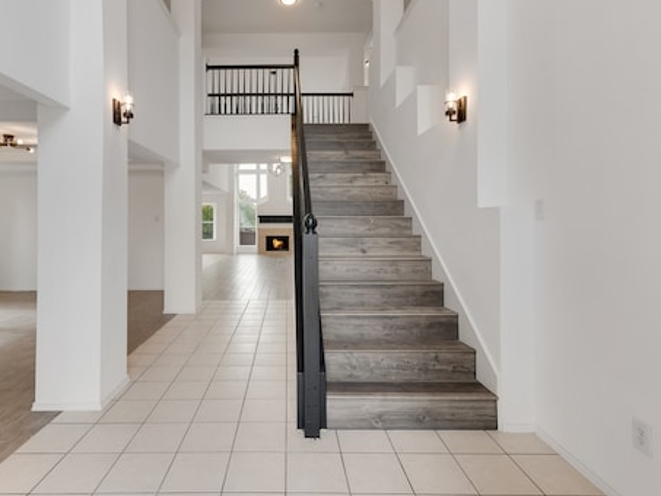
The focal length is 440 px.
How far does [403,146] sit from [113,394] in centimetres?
361

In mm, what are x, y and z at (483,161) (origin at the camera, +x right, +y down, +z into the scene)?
(1019, -592, 3078)

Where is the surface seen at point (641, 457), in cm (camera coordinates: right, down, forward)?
(131, 89, 208)

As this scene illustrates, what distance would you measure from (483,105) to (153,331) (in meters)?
4.14

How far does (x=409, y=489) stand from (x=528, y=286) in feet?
4.49

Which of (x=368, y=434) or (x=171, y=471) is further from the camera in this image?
(x=368, y=434)

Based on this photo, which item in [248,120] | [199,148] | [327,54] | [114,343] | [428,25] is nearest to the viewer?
[114,343]

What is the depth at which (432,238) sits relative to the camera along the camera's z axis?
13.1ft

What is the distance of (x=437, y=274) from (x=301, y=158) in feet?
5.03

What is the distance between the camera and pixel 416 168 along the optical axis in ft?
14.4

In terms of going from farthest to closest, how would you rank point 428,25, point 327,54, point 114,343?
1. point 327,54
2. point 428,25
3. point 114,343

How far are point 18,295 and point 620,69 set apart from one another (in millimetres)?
8938

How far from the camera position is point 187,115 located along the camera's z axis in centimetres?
571

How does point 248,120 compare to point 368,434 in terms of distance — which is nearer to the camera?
point 368,434

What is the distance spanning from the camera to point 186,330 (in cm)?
512

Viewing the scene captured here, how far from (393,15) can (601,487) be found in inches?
218

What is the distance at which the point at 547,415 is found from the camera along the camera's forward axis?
276 cm

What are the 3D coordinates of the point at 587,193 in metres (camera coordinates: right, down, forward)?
(1.28, -0.28, 2.35)

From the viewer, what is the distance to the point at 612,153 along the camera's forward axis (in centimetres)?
218

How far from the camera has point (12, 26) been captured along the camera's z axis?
2.26m

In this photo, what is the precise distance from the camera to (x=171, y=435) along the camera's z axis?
8.78 feet

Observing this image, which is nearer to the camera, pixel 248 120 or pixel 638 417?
pixel 638 417

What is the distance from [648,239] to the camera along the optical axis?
1.99 m
